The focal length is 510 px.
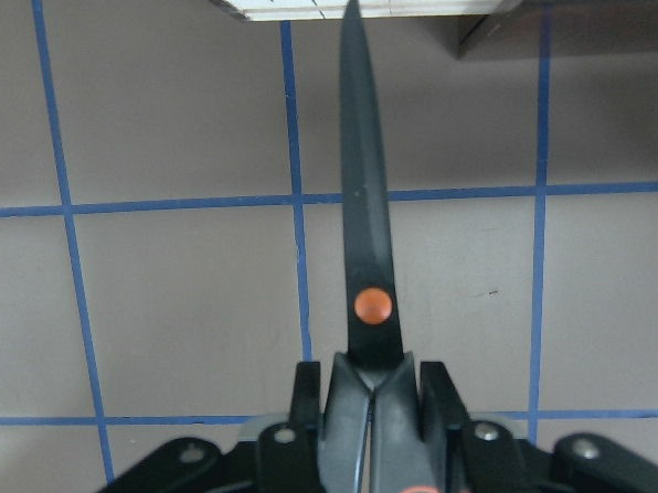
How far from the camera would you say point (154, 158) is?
1.671 feet

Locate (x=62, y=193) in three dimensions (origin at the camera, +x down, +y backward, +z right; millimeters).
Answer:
(-54, -521, -271)

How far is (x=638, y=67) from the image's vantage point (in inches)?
18.44

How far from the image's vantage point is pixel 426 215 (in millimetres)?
504

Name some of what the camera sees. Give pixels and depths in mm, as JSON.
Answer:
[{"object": "blades", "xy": [365, 236], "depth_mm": 145}]

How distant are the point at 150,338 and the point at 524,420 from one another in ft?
1.326

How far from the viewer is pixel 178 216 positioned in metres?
0.518

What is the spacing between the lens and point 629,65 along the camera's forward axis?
18.45 inches

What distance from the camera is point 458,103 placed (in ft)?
1.587

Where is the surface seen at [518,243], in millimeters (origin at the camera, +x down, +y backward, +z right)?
(-3, -504, 187)

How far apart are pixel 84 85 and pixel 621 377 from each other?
61.4 cm

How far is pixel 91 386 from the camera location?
0.557 m

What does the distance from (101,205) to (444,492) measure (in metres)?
0.484

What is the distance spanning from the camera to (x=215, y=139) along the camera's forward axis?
0.503 metres

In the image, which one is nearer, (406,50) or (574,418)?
(406,50)

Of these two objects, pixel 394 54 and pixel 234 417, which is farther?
pixel 234 417

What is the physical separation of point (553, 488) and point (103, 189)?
0.508 meters

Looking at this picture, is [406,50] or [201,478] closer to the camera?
[201,478]
